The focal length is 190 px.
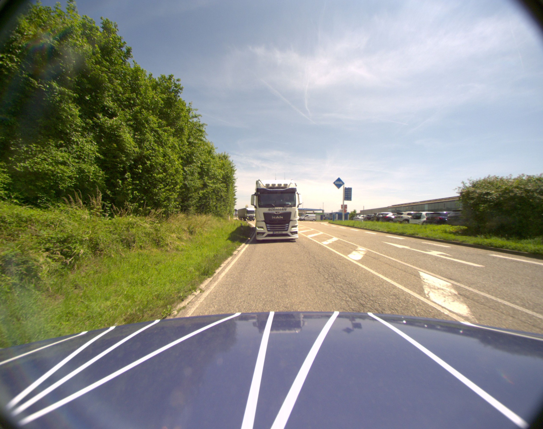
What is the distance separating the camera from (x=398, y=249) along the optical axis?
882 centimetres

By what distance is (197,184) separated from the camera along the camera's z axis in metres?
13.1

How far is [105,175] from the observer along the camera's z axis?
21.4ft

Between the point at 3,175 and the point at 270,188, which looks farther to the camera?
the point at 270,188

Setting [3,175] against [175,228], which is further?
[175,228]

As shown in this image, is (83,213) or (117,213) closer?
(83,213)

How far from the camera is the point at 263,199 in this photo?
1189 cm

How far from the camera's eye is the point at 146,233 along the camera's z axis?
23.7ft

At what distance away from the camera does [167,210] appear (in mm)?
9774

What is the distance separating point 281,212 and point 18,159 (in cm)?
991

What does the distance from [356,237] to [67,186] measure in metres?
14.6

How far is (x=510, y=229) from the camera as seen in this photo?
879 centimetres

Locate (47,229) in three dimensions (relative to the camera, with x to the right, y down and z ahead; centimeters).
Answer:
(-529, 29, 447)

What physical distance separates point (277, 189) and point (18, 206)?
10.1m

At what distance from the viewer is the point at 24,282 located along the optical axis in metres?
3.34

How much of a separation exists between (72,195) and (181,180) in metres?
4.22

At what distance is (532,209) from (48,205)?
1742cm

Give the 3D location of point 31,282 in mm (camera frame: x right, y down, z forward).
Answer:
(-4319, 1185, 3420)

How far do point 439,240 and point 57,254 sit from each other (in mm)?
14655

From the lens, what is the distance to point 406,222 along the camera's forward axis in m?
20.0

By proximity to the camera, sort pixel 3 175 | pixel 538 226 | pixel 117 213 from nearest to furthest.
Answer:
pixel 3 175 < pixel 117 213 < pixel 538 226

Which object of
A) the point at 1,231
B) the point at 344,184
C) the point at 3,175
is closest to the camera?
the point at 1,231

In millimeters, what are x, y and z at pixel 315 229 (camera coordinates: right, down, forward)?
(4942, 1408, 21796)
